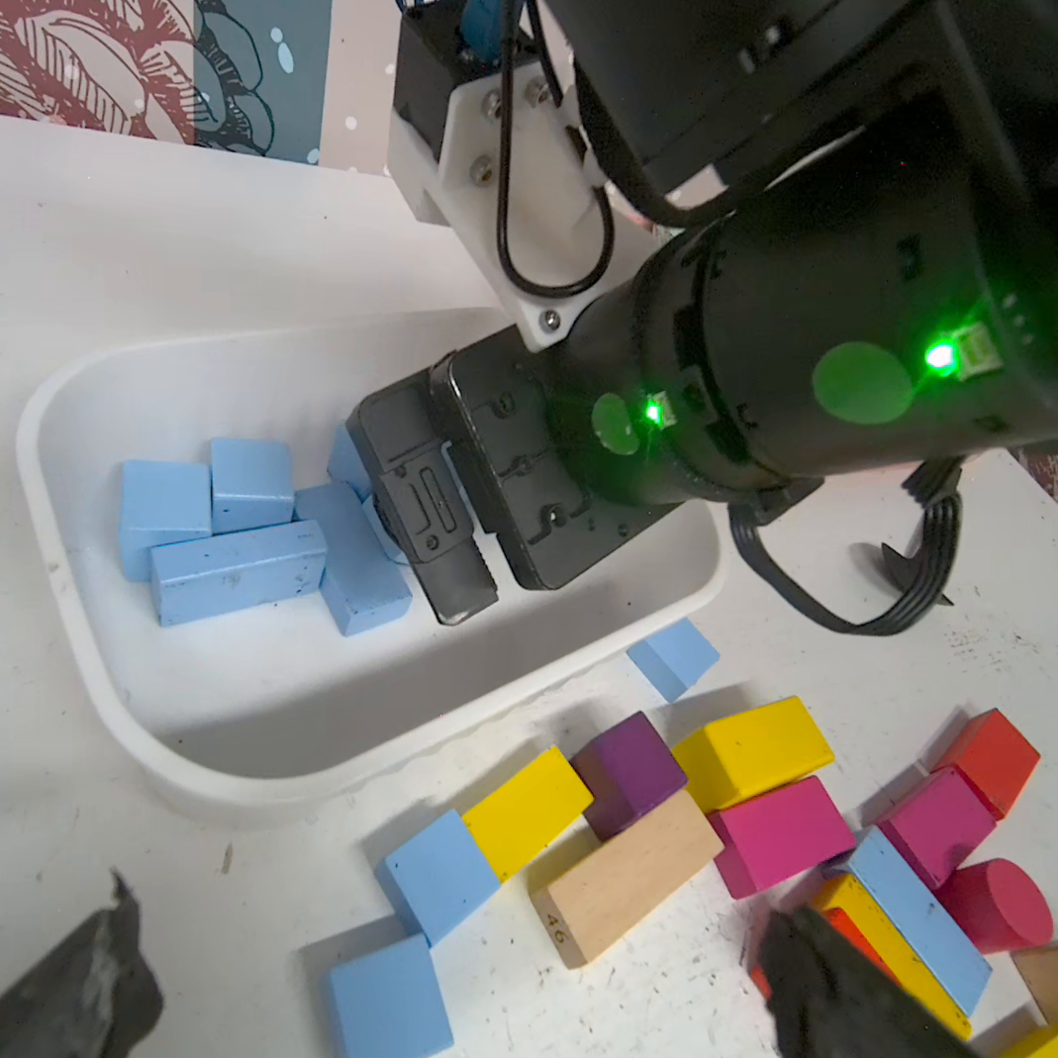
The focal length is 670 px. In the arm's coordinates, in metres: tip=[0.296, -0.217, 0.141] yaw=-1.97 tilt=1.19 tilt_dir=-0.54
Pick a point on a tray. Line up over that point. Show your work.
Tray: at (326, 689)
Where the gripper would land: (299, 1044)
Gap right in the picture ≈ -0.005 m (as if seen from straight overhead; perspective puts the point's pixel right of the landing spot)
Gap up in the picture ≈ 0.103 m
Picture right, in the arm's axes = (cos(yaw), sin(yaw)) = (cos(-1.97), sin(-1.97)) = (-0.389, -0.921)
Picture up, in the arm's axes = (-sin(yaw), cos(yaw)) = (0.921, -0.389)
Move = gap right × picture right + gap up × picture up = -0.005 × (-0.389, -0.921) + 0.103 × (0.921, -0.389) = (0.097, -0.035) m
Target = tip + move = (0.296, -0.217) + (0.097, -0.035) = (0.393, -0.252) m
Distance to move = √(0.097² + (-0.035)²) = 0.103 m
Already lined up (within 0.02 m)? 0.103 ≥ 0.02, so no
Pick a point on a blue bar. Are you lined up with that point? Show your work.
Blue bar: at (917, 916)
Where the gripper would land: (299, 1044)
Gap right in the picture ≈ 0.235 m
Gap up in the picture ≈ 0.044 m
Picture right, in the arm's axes = (cos(yaw), sin(yaw)) = (cos(-1.97), sin(-1.97)) = (-0.389, -0.921)
Picture up, in the arm's axes = (-sin(yaw), cos(yaw)) = (0.921, -0.389)
Move = gap right × picture right + gap up × picture up = 0.235 × (-0.389, -0.921) + 0.044 × (0.921, -0.389) = (-0.051, -0.234) m
Target = tip + move = (0.296, -0.217) + (-0.051, -0.234) = (0.245, -0.451) m
Distance to move = √((-0.051)² + (-0.234)²) = 0.239 m
Lined up (within 0.02 m)? 0.239 ≥ 0.02, so no
